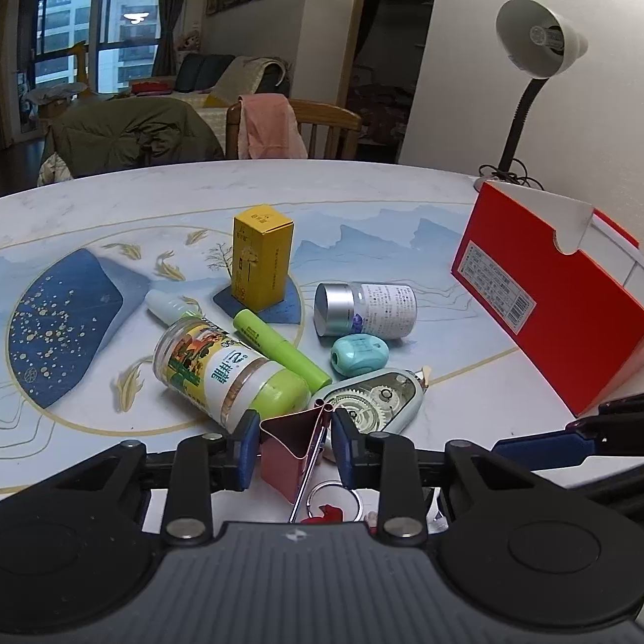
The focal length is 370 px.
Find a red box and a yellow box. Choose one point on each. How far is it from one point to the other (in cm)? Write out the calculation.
Red box: at (569, 285), depth ≈ 23.9 cm
Yellow box: at (261, 231), depth ≈ 24.3 cm
Difference across the image ≈ 24.7 cm
Depth difference = 24.3 - 23.9 = 0.4 cm
Straight-line distance = sqrt(difference across the image^2 + depth difference^2) = sqrt(24.7^2 + 0.4^2) = 24.7 cm
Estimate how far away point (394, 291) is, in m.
0.262
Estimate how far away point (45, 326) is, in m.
0.246
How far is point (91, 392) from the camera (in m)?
0.212
